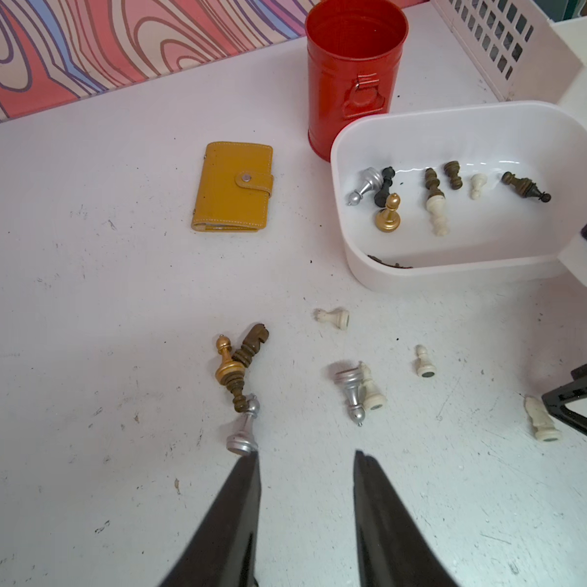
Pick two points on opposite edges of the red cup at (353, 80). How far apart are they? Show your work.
Physical span ≈ 8.2 cm
Edge pixels: (308, 80), (395, 80)
Span in the image = 395 − 308 = 87 px
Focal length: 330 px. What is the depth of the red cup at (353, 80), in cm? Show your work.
Distance from the camera = focal length × physical span ÷ span in the image = 330 × 8.2 ÷ 87 = 31.1 cm
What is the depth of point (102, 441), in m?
0.274
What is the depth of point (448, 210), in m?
0.351
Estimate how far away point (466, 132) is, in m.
0.338
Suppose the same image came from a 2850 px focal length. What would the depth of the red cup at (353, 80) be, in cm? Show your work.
Distance from the camera = focal length × physical span ÷ span in the image = 2850 × 8.2 ÷ 87 = 268.6 cm
